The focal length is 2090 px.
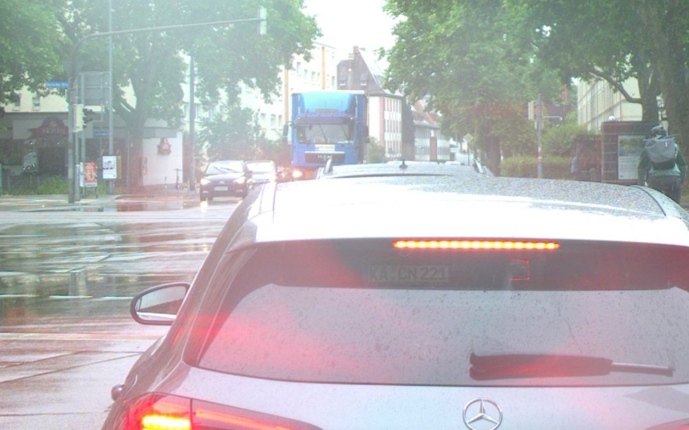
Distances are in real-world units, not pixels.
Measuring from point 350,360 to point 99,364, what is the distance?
0.54 metres

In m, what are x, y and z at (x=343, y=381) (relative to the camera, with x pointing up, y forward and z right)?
(-0.34, 4.23, 0.00)

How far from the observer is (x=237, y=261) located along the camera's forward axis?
4.30 metres

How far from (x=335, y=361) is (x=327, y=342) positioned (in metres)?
0.05

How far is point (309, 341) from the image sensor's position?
4213 mm

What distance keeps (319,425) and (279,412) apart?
0.09m

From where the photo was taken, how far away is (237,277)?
4354mm

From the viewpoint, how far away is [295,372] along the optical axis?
4250mm

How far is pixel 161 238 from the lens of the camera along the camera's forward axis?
14.3 ft

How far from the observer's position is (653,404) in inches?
162

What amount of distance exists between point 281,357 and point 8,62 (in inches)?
2982

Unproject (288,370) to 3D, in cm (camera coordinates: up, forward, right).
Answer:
(-32, 426, -12)

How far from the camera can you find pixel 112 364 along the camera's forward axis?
4.35 metres

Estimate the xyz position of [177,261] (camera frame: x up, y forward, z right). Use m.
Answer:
(-0.10, 4.37, -0.35)

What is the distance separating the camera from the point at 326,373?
4228 millimetres

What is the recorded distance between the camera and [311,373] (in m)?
4.24
